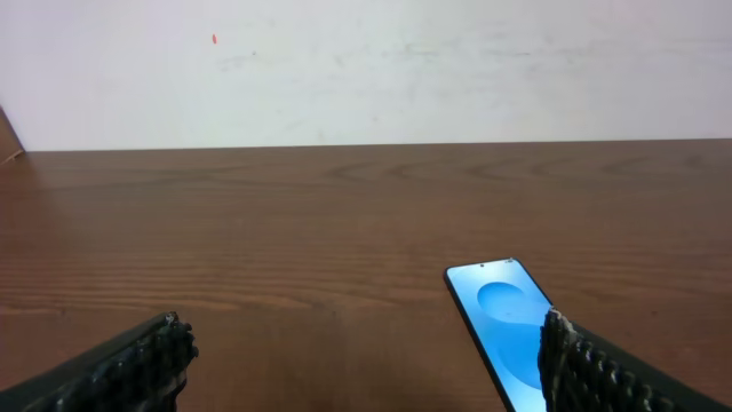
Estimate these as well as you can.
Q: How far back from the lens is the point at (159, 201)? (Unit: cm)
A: 46.8 centimetres
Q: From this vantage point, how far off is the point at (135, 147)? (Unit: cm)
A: 60.3 centimetres
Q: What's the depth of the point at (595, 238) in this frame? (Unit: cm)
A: 39.4 centimetres
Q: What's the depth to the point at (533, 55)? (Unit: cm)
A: 54.6 centimetres
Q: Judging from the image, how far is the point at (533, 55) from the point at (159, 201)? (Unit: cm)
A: 55.9 centimetres
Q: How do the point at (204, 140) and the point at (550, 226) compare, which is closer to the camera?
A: The point at (550, 226)
